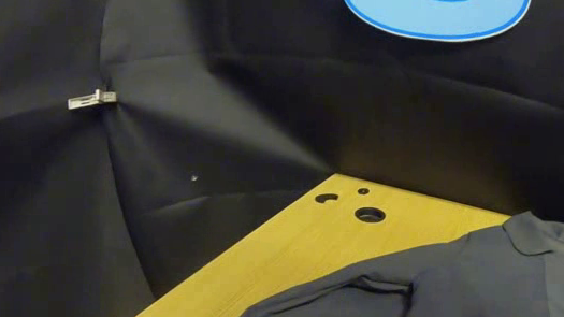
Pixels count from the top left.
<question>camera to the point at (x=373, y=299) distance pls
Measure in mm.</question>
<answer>362 millimeters</answer>
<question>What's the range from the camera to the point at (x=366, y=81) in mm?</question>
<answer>566 millimeters</answer>
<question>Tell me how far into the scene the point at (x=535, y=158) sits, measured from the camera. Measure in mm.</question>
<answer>452 millimeters</answer>
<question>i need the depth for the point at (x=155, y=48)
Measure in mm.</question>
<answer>680 millimeters</answer>
